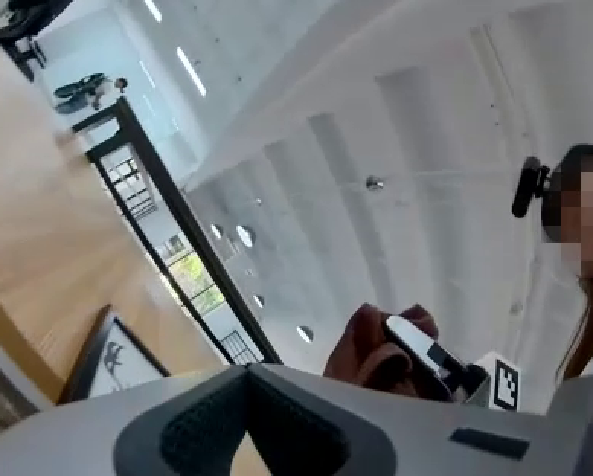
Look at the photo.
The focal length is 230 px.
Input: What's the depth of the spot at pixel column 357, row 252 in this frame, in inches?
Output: 189.3 in
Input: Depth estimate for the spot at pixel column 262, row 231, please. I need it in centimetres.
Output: 707.1 cm
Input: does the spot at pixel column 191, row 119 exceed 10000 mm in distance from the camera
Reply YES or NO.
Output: NO
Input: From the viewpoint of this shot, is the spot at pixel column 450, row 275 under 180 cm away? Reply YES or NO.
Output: NO
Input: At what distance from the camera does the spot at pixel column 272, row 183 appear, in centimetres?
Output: 553.8 cm
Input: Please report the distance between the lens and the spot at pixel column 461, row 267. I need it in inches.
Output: 125.1 in
